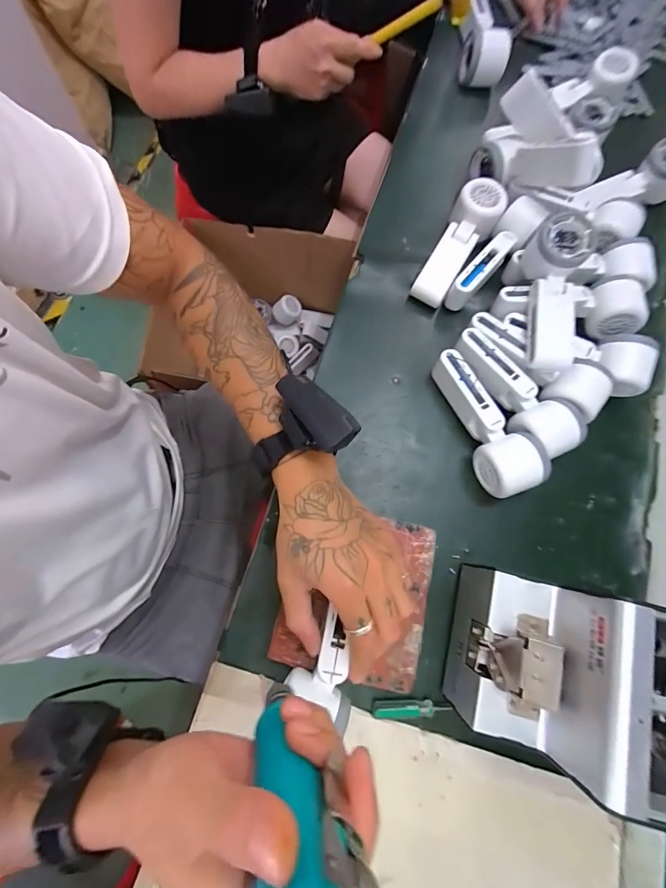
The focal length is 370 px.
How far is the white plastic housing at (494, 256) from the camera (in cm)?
46.7
